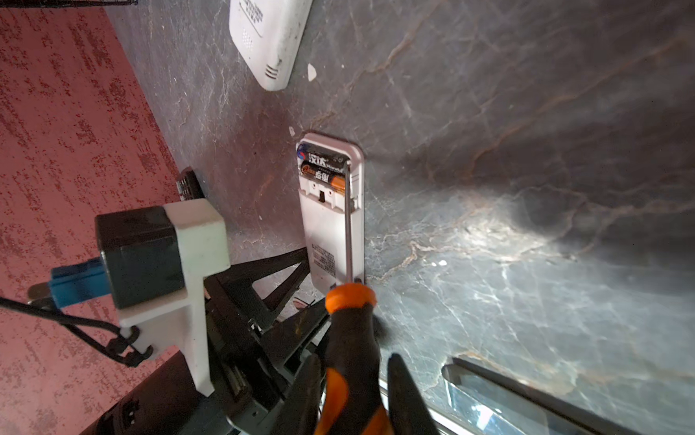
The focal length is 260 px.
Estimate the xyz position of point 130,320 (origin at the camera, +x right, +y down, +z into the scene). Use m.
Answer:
(-0.089, 0.039, 0.109)

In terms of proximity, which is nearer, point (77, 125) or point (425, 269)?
point (425, 269)

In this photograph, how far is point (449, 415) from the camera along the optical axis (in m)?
0.190

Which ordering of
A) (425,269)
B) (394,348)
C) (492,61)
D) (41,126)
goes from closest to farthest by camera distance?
1. (492,61)
2. (425,269)
3. (394,348)
4. (41,126)

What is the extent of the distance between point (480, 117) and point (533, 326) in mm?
89

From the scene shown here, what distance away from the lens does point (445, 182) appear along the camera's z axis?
123 millimetres

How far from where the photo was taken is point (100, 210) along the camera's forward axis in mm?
521

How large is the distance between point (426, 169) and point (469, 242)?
0.126 feet

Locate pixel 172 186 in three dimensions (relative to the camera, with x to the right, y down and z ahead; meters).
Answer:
(-0.390, -0.064, 0.595)

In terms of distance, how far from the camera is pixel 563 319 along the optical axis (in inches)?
4.23

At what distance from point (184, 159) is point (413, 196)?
47.3cm

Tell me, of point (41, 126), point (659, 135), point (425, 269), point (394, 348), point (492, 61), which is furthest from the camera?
point (41, 126)

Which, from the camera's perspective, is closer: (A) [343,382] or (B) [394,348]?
(A) [343,382]

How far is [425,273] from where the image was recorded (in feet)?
0.505

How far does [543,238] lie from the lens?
0.333 ft

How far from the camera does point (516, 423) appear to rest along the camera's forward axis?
0.129m

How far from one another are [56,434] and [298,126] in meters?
0.699

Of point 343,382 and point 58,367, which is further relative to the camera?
point 58,367

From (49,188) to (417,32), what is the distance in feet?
2.211

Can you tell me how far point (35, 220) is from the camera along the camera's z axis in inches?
18.43

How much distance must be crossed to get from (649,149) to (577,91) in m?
0.024

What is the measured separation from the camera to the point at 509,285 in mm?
119

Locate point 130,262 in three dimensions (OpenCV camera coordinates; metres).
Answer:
(-0.085, 0.016, 0.106)
